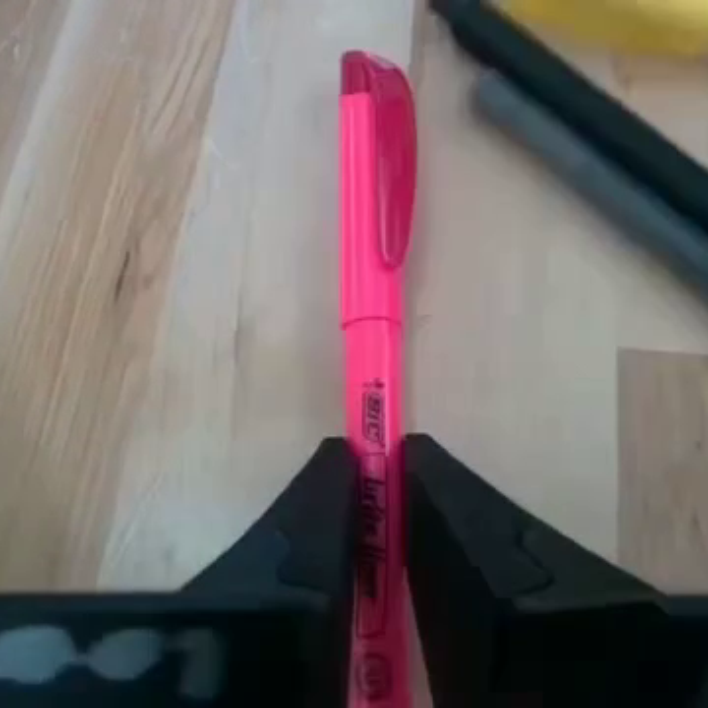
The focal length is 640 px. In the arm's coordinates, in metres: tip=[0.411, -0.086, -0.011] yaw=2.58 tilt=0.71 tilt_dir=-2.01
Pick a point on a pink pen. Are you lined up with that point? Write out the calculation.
Pink pen: pixel (376, 236)
Where the gripper would land if it went straight down: (385, 472)
Offset right in the picture: about 0.000 m
Offset up in the picture: about 0.036 m
Picture right, in the arm's axes = (cos(yaw), sin(yaw)) = (cos(2.58), sin(2.58)) = (-0.846, 0.533)
Picture up, in the arm's axes = (-sin(yaw), cos(yaw)) = (-0.533, -0.846)
Move = offset right * picture right + offset up * picture up = 0.000 * (-0.846, 0.533) + 0.036 * (-0.533, -0.846) = (-0.019, -0.030) m
New position = tip + move = (0.411, -0.086) + (-0.019, -0.030) = (0.392, -0.116) m
Length of the move = sqrt((-0.019)^2 + (-0.030)^2) = 0.036 m
Lined up (within 0.02 m)? 0.036 >= 0.02, so no
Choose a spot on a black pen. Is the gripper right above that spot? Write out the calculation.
Black pen: pixel (679, 189)
Where the gripper would land if it went straight down: (385, 472)
Offset right in the picture: about 0.051 m
Offset up in the picture: about 0.043 m
Picture right, in the arm's axes = (cos(yaw), sin(yaw)) = (cos(2.58), sin(2.58)) = (-0.846, 0.533)
Picture up, in the arm's axes = (-sin(yaw), cos(yaw)) = (-0.533, -0.846)
Move = offset right * picture right + offset up * picture up = 0.051 * (-0.846, 0.533) + 0.043 * (-0.533, -0.846) = (-0.066, -0.009) m
New position = tip + move = (0.411, -0.086) + (-0.066, -0.009) = (0.345, -0.095) m
Length of the move = sqrt((-0.066)^2 + (-0.009)^2) = 0.067 m
Lined up (within 0.02 m)? 0.067 >= 0.02, so no
